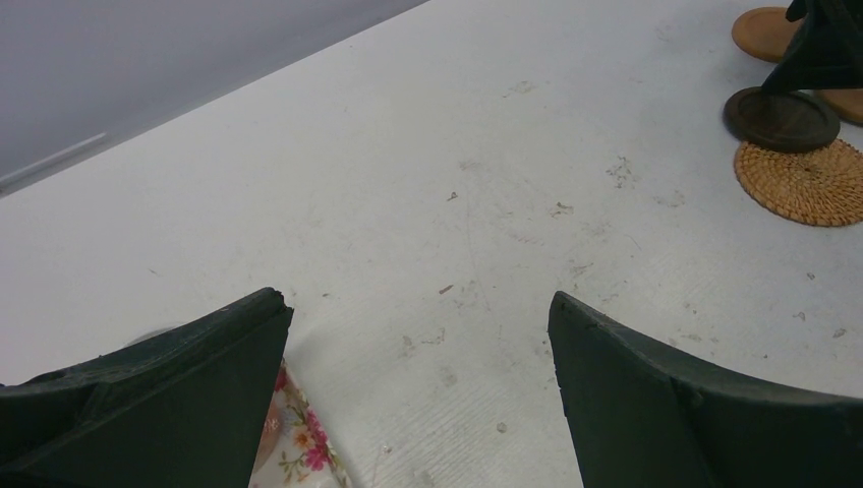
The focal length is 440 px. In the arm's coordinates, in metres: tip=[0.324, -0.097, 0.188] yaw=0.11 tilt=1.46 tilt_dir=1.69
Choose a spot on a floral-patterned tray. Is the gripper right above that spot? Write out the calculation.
Floral-patterned tray: pixel (303, 463)
Spot straight below the gripper: (445, 416)
Gap right in the image: about -0.095 m
Gap up in the image: about -0.029 m
Image right, in the arm's axes = (cos(yaw), sin(yaw)) = (cos(0.11), sin(0.11)) = (0.994, 0.110)
Image up, in the arm's axes = (-sin(yaw), cos(yaw)) = (-0.110, 0.994)
Move = gap right * image right + gap up * image up = -0.095 * (0.994, 0.110) + (-0.029) * (-0.110, 0.994) = (-0.091, -0.039) m
Goal = tip + move = (0.324, -0.097) + (-0.091, -0.039) = (0.233, -0.136) m
Length of the move = sqrt((-0.091)^2 + (-0.039)^2) = 0.099 m
Lined up (within 0.02 m)? 0.099 >= 0.02, so no
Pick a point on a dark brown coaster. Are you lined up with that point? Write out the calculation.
Dark brown coaster: pixel (786, 122)
Spot straight below the gripper: (445, 416)
Gap right in the image: about 0.308 m
Gap up in the image: about 0.243 m
Image right, in the arm's axes = (cos(yaw), sin(yaw)) = (cos(0.11), sin(0.11)) = (0.994, 0.110)
Image up, in the arm's axes = (-sin(yaw), cos(yaw)) = (-0.110, 0.994)
Move = gap right * image right + gap up * image up = 0.308 * (0.994, 0.110) + 0.243 * (-0.110, 0.994) = (0.279, 0.275) m
Goal = tip + move = (0.324, -0.097) + (0.279, 0.275) = (0.603, 0.178) m
Length of the move = sqrt(0.279^2 + 0.275^2) = 0.392 m
Lined up (within 0.02 m)? 0.392 >= 0.02, so no
